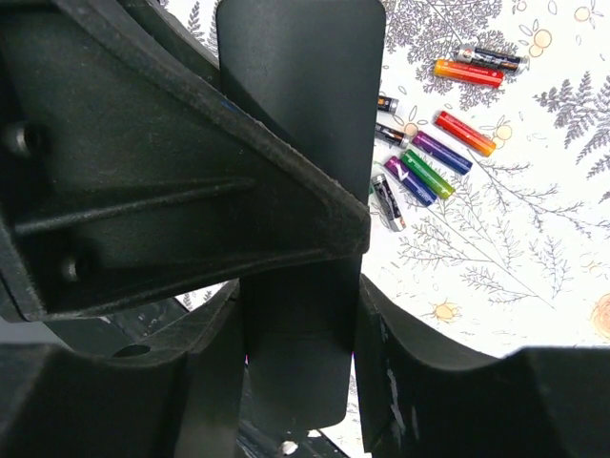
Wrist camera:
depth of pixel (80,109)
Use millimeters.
about 74mm
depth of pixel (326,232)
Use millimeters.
about 97mm
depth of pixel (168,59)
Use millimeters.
about 71mm
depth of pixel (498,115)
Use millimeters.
about 248mm
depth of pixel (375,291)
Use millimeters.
about 121mm
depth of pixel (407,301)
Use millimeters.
about 286mm
